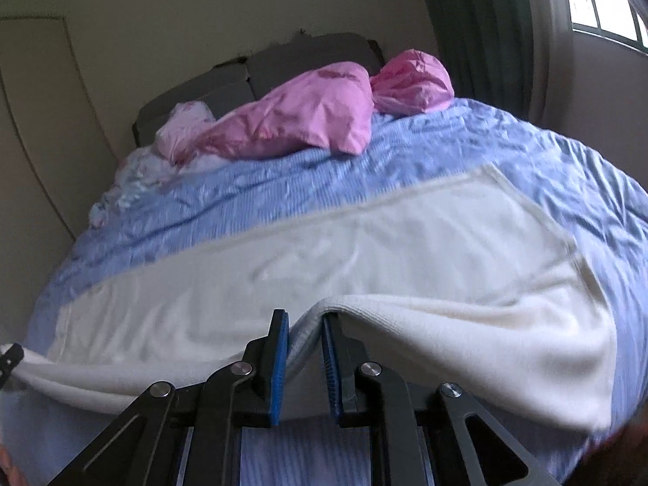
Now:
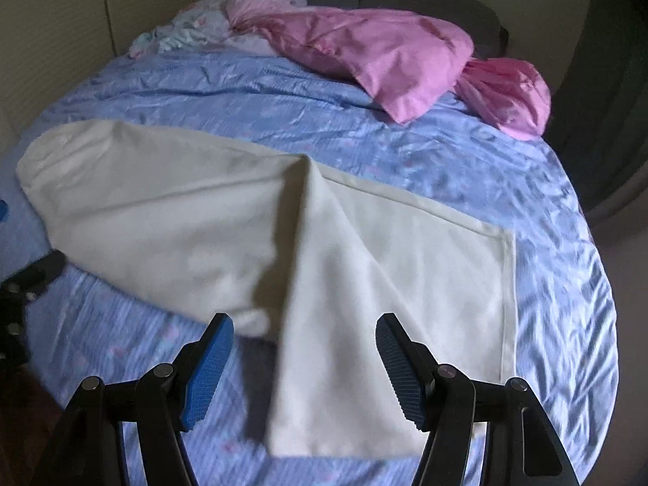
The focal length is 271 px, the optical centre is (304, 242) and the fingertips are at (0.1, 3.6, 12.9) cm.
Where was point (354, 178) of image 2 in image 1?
[362, 203]
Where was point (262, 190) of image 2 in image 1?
[305, 247]
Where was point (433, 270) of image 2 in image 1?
[462, 218]
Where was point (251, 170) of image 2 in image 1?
[284, 239]
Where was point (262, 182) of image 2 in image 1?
[300, 242]
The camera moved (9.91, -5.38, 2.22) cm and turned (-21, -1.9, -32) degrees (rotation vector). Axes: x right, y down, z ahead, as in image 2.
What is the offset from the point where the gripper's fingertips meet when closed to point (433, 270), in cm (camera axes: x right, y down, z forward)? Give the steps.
Same point in image 1: (462, 218)
Lens distortion: too large to triangulate
Depth: about 29.8 cm
Right of the camera: about 15.4 cm
Down from the camera: about 3.4 cm
Offset = (right, down, depth) - fingertips = (15.4, 3.4, 29.8) - (0.1, 3.6, 12.9) = (15.3, -0.2, 16.9) cm
Between the fingers? no
